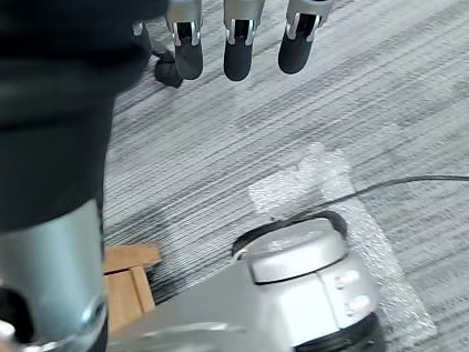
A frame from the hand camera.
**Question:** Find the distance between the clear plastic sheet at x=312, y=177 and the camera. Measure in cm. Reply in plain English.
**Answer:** The clear plastic sheet at x=312, y=177 sits 60.9 centimeters from the camera.

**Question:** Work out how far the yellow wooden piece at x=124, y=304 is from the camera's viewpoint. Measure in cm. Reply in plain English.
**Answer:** From the look of it, the yellow wooden piece at x=124, y=304 is 48.4 centimeters from the camera.

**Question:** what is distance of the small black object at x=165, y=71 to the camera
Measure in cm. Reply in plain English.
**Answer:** Along the camera's viewing axis, the small black object at x=165, y=71 is 69.3 centimeters out.

